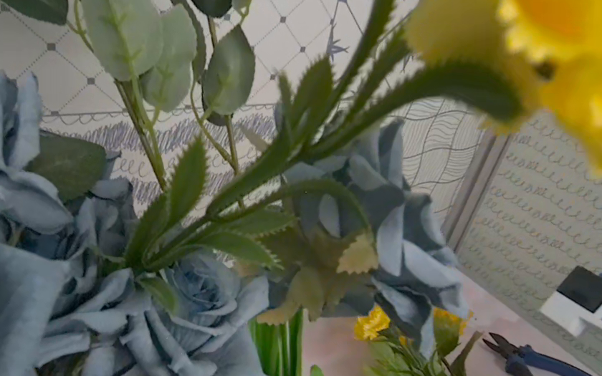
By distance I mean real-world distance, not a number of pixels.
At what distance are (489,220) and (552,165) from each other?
135 mm

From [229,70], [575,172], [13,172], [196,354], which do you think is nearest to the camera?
[13,172]

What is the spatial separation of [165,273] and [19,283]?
0.083m

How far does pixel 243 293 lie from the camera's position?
183 mm

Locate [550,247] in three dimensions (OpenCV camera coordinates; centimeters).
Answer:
(38.5, 9.6, 84.5)

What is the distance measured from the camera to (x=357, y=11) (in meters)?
0.597

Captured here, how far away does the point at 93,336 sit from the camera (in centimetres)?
15.6

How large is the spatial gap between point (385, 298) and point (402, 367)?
395mm

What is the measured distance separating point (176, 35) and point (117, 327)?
12.7 cm

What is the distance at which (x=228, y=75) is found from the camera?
9.90 inches

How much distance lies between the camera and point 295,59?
0.572 metres

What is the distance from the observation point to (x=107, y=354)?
157 millimetres

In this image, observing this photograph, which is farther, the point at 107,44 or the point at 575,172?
the point at 575,172

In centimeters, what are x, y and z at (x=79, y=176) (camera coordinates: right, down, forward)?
(-9.1, -0.5, 18.7)

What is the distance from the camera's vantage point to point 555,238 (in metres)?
0.836

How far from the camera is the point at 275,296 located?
0.191 metres

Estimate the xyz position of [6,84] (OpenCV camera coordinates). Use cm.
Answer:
(-9.8, -3.3, 15.2)

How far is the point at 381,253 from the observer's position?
14.2cm

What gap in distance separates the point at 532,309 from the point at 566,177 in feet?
0.691

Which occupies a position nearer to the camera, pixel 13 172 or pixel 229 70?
pixel 13 172

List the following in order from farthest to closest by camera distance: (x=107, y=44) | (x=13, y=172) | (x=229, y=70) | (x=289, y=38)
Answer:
(x=289, y=38)
(x=229, y=70)
(x=107, y=44)
(x=13, y=172)

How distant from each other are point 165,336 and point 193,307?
0.054 ft
